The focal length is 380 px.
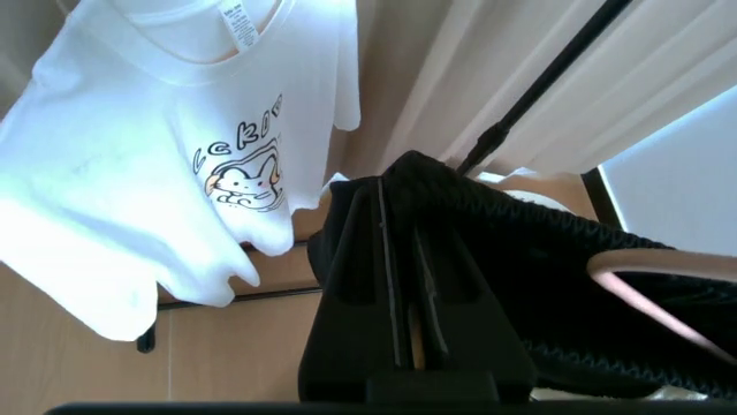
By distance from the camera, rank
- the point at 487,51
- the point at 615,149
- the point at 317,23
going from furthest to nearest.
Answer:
the point at 615,149 > the point at 487,51 > the point at 317,23

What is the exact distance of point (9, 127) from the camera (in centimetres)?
23.0

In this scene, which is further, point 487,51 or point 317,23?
point 487,51

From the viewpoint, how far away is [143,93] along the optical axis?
299 millimetres

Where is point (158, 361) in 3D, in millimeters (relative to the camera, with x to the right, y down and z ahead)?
(-617, 457, 1073)

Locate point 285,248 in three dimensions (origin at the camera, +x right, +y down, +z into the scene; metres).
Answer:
(-0.211, 0.108, 0.936)

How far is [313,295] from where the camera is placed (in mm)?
1235

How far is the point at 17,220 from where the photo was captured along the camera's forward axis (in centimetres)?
27.1

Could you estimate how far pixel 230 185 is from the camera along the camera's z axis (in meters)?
0.56

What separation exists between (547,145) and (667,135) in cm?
36.4

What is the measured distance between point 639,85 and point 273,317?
122.7 cm

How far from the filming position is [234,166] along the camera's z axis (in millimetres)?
509

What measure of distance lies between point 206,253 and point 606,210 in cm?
140.7

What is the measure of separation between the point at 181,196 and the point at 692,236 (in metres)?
1.41

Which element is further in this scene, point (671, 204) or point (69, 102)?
point (671, 204)

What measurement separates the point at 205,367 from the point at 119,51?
3.487 ft

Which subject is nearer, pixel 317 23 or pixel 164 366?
pixel 317 23

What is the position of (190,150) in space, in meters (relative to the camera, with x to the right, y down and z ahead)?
(-0.200, -0.061, 0.415)

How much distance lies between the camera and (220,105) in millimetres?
390

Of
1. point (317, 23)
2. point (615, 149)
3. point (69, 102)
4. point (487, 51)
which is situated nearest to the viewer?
point (69, 102)

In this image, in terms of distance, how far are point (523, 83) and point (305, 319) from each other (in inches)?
36.69

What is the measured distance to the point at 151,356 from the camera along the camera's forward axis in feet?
3.52

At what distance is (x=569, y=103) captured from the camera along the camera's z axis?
3.303 ft
